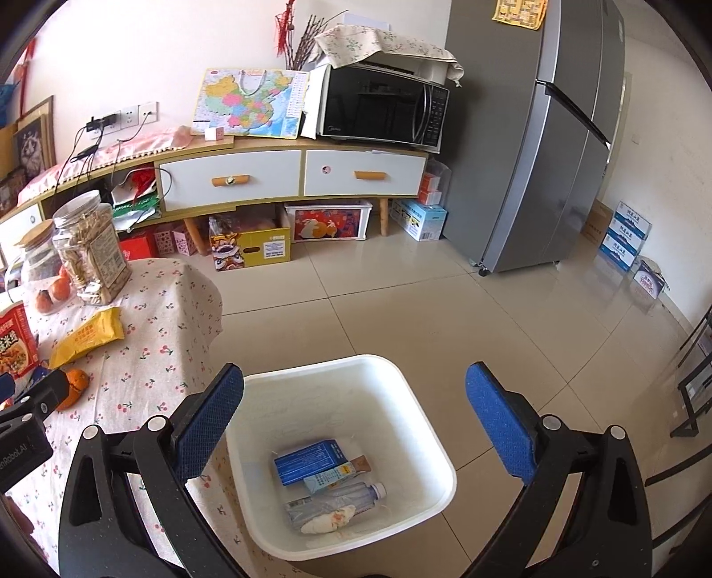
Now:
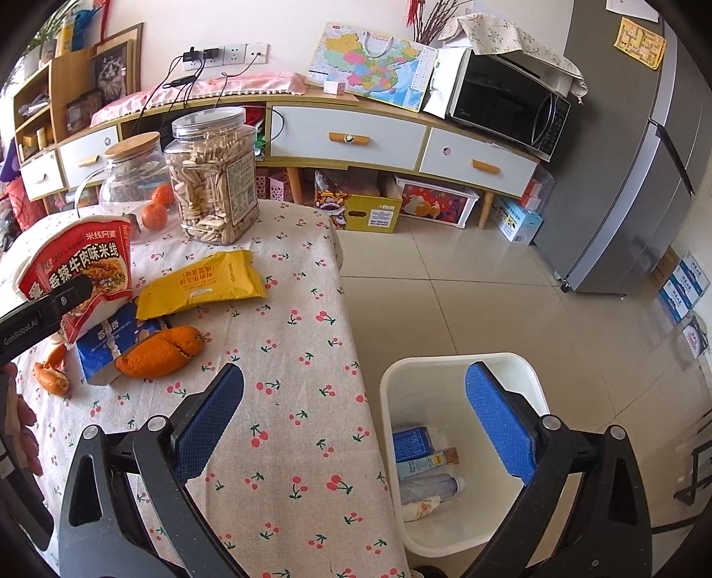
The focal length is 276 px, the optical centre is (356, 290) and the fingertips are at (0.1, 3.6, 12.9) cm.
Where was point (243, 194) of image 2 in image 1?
[109, 261]
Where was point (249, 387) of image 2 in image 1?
[113, 408]
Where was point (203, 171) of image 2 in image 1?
[77, 250]
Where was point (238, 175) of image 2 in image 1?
[101, 248]
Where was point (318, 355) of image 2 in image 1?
[158, 380]
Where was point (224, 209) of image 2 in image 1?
[97, 276]
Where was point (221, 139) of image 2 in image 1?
[85, 221]
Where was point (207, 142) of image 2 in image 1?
[76, 226]
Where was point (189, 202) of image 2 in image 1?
[75, 275]
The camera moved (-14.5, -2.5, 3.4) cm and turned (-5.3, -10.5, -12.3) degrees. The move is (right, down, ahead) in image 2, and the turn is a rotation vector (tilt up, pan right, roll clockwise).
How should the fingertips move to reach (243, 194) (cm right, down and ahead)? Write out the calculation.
Match in image 1: (109, 261)
Lens distortion: too large to triangulate
Depth by eye ≈ 28.6 cm
Right of the camera ≈ -13.1 cm
Down from the camera ≈ -11.2 cm
Offset = (right, down, depth) − fingertips = (-13.1, -11.2, 28.6) − (0.1, 3.6, 12.9) = (-13.2, -14.8, 15.7) cm
Between the fingers? no
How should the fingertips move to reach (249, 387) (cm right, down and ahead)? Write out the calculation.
Match in image 1: (113, 408)
Lens distortion: too large to triangulate
Depth by eye ≈ 19.3 cm
Right of the camera ≈ -8.3 cm
Down from the camera ≈ 7.5 cm
Offset = (right, down, depth) − fingertips = (-8.3, 7.5, 19.3) − (0.1, 3.6, 12.9) = (-8.4, 3.9, 6.4) cm
Between the fingers? no
